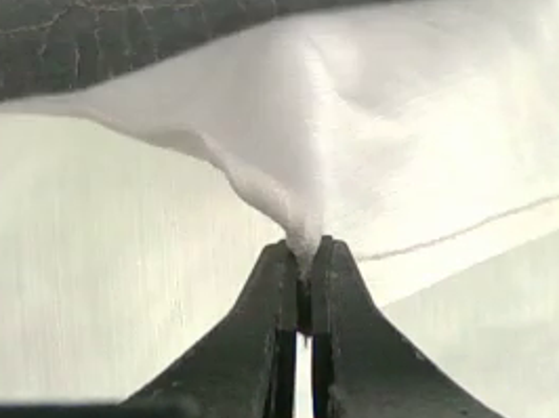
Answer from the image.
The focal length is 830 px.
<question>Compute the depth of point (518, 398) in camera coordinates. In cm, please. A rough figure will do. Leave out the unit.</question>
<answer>33</answer>
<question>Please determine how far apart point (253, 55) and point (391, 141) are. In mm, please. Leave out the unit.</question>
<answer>47</answer>
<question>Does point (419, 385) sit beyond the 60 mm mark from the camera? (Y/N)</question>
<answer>Y</answer>
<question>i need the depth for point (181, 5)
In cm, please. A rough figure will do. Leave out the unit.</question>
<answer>26</answer>
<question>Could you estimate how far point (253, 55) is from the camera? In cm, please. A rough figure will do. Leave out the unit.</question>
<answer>23</answer>
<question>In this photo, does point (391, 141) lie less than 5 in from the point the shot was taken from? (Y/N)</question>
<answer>N</answer>
